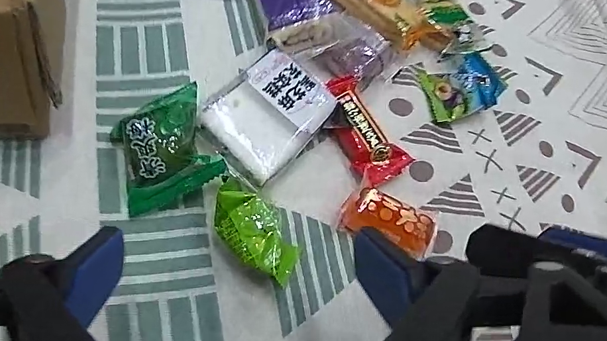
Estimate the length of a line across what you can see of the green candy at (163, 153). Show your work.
True size ≈ 5.0 cm
Opposite edges: (146, 104), (180, 197)
Apparent size = sqrt((180 - 146)^2 + (197 - 104)^2) = 99 px
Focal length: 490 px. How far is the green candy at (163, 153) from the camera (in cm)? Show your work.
Depth = focal length * true size / apparent size = 490 * 5.0 / 99 = 24.7 cm
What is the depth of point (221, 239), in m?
0.250
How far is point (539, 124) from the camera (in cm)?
34.1
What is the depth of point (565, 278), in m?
0.082
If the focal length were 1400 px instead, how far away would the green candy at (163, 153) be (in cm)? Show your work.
Depth = focal length * true size / apparent size = 1400 * 5.0 / 99 = 70.7 cm
